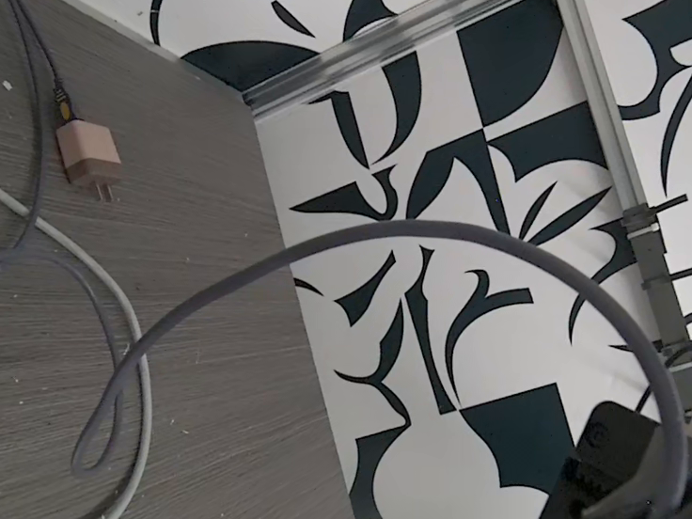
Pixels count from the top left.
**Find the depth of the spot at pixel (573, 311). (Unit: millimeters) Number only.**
779

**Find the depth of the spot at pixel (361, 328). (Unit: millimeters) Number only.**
896

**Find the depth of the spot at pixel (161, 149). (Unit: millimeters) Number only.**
695

